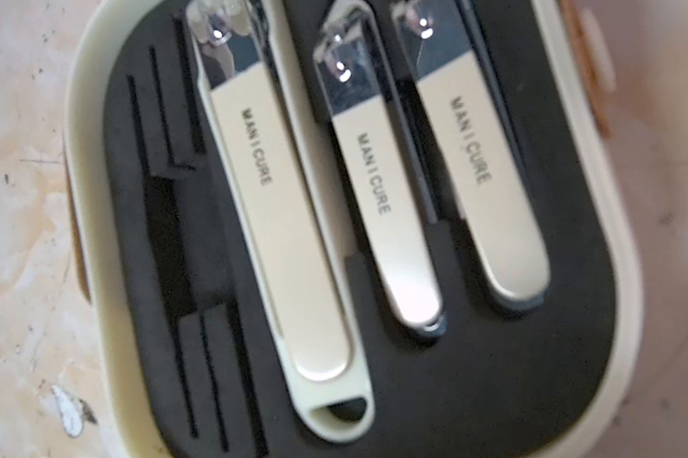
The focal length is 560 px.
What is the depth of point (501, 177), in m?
0.09
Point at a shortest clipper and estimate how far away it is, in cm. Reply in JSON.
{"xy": [430, 4], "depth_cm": 9.0}
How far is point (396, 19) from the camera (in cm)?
9.3
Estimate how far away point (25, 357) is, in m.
0.16
